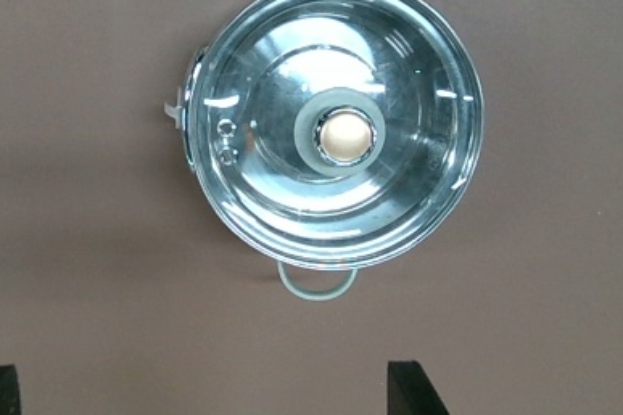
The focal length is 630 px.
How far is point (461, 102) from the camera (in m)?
0.528
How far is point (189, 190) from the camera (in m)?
0.645
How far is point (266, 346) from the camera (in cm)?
67.1
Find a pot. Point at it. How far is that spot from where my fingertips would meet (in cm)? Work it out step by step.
Where the fingertips would meet: at (204, 374), depth ≈ 16.4 cm
Pot: at (337, 137), depth ≈ 45.6 cm
Forward = object depth − fingertip depth = 45.6 − 16.4 = 29.2 cm
Right of the fingertips ≈ 7.8 cm
Down from the fingertips ≈ -6.7 cm
Distance = √(forward² + right² + down²) = √(29.2² + 7.8² + (-6.7)²) = 31.0 cm
